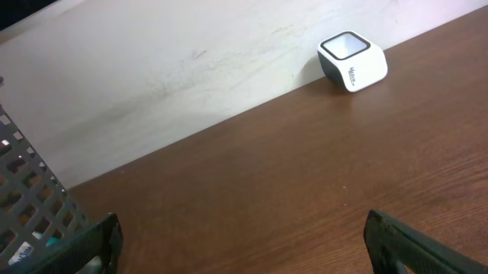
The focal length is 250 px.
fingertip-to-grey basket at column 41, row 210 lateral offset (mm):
left by 238
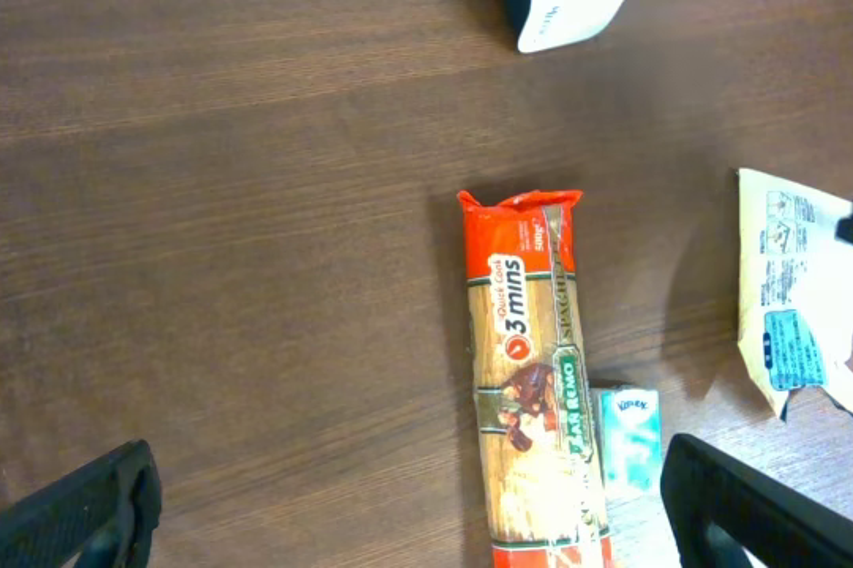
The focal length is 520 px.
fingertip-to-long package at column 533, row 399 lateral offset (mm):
right by 82
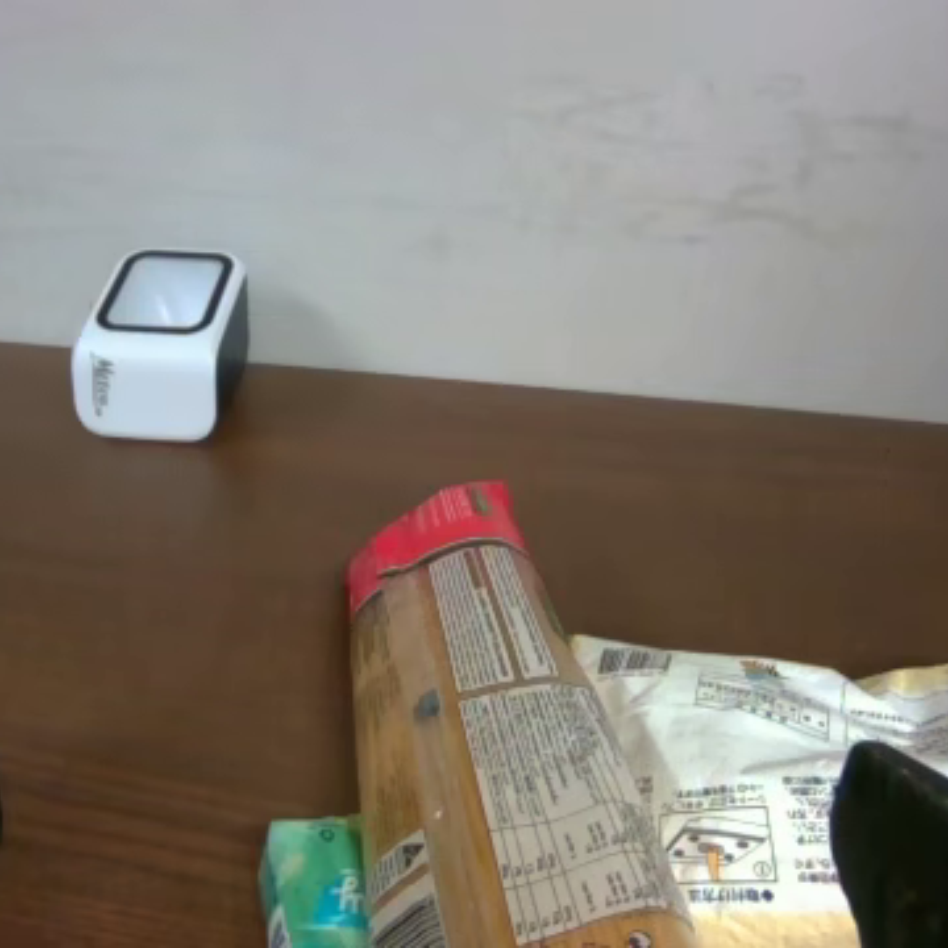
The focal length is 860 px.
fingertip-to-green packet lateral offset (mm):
left by 31
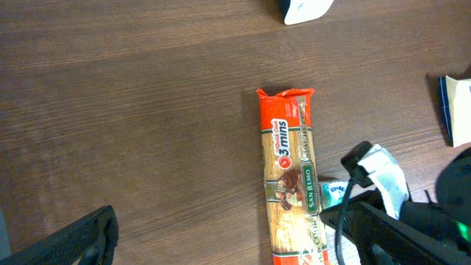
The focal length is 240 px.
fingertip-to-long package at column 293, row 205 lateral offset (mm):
right by 83
